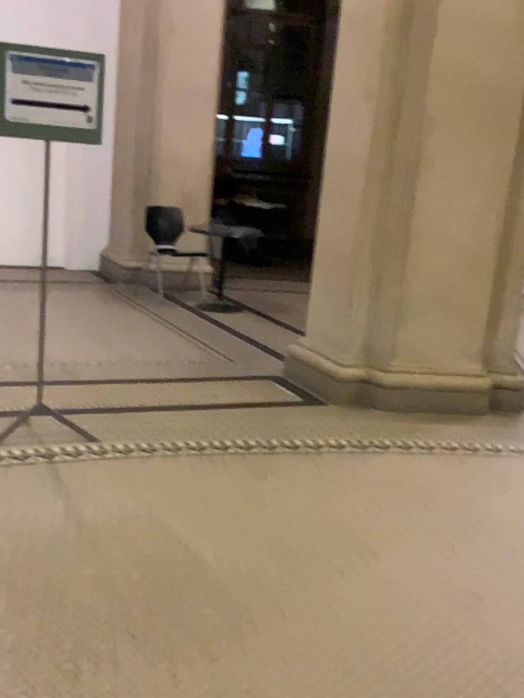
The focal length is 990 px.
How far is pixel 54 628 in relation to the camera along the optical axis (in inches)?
117

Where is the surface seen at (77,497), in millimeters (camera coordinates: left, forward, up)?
(773, 4096, -622)

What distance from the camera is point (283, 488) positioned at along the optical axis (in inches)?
174

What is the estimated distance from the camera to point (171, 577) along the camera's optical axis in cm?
340

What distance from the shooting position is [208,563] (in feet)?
11.6

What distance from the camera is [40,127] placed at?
4476mm

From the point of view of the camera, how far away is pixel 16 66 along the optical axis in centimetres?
443

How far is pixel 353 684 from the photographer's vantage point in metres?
2.83

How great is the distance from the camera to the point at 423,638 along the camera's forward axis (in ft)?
10.3

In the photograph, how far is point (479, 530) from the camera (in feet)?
13.5
